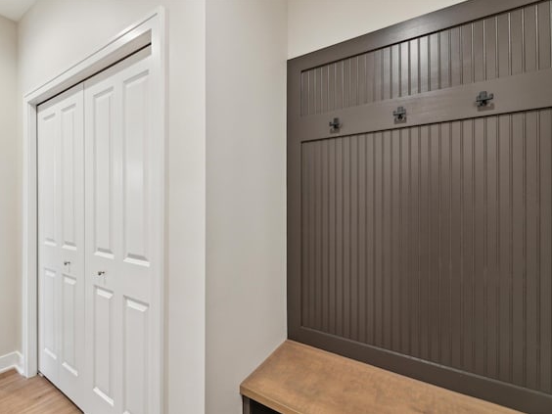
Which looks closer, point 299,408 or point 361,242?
point 299,408

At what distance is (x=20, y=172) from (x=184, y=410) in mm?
2232

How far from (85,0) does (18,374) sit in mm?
2671

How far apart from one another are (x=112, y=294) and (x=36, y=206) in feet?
3.90

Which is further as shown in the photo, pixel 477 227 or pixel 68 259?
pixel 68 259

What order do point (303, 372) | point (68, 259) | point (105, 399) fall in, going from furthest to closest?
point (68, 259) > point (105, 399) > point (303, 372)

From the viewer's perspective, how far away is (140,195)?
1292 mm

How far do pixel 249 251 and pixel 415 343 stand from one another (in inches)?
31.9

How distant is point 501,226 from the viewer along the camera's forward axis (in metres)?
1.05

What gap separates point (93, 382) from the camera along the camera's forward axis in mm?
1545

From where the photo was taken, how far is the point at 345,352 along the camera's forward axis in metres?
1.34

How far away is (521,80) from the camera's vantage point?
3.31 feet

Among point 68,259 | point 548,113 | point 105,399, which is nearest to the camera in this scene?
point 548,113

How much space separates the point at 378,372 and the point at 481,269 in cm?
61

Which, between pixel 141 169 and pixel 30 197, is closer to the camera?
pixel 141 169

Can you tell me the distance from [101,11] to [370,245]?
1813mm

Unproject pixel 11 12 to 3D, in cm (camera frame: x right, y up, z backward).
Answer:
(-202, 148, -199)

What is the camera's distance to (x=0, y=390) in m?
1.84

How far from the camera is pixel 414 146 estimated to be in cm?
120

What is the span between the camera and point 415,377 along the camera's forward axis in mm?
1188

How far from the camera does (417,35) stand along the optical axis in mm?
1172

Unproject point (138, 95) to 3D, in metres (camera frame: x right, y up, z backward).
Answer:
(-0.67, 0.54, -1.29)

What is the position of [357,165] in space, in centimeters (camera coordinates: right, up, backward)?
(39, 20, -132)
